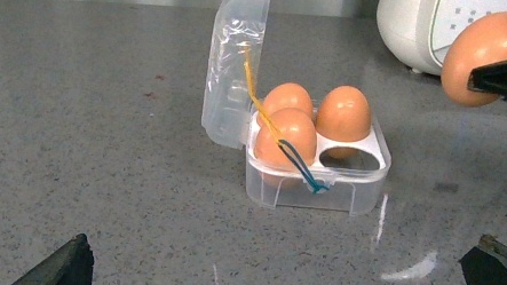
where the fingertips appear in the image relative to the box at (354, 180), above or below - below
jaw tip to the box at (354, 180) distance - 21.3 centimetres
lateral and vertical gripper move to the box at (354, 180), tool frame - 6.9 centimetres right / 9.6 centimetres down
